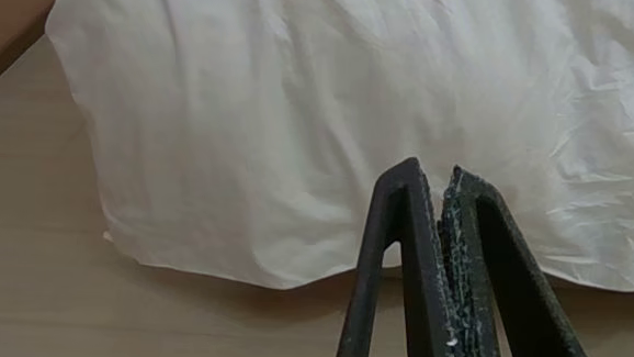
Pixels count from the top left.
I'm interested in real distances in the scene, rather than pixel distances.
The spot at pixel (19, 220) is how far from the spot at pixel (263, 332)?
About 50.7 centimeters.
Tell me the distance from the viewpoint to the spot at pixel (615, 182).
About 70.9 centimeters.
camera to the spot at pixel (263, 332) distance pls
About 98.5 centimeters.
Give the depth of the spot at pixel (271, 55) relative to the camera.
About 76.3 centimeters.
In this picture, how far from the camera is the spot at pixel (19, 220)?
About 123.0 centimeters.
I'm trying to tell which is farther from the camera, the spot at pixel (484, 111) or the spot at pixel (157, 271).
The spot at pixel (157, 271).
How much distance separates the camera from the spot at pixel (590, 112)?
About 69.8 centimeters.
